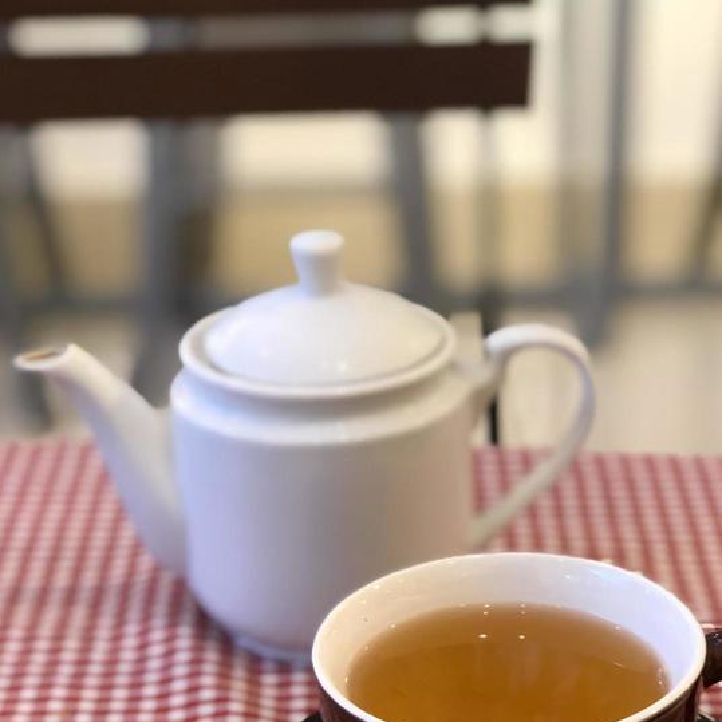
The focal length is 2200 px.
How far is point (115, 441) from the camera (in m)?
0.745
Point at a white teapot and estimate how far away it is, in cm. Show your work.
Pixel: (308, 445)
Opposite edges: (115, 481), (590, 389)
Apparent size = √((590 - 115)² + (481 - 389)²) = 484 px
True size ≈ 15.7 cm
Depth = focal length × true size / apparent size = 2200 × 15.7 / 484 = 71.4 cm
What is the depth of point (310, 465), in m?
0.694
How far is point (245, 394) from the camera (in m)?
0.694
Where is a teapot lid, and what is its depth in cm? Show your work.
Pixel: (324, 328)
Opposite edges: (209, 328), (448, 328)
Apparent size = 448 - 209 = 239 px
True size ≈ 7.7 cm
Depth = focal length × true size / apparent size = 2200 × 7.7 / 239 = 70.9 cm
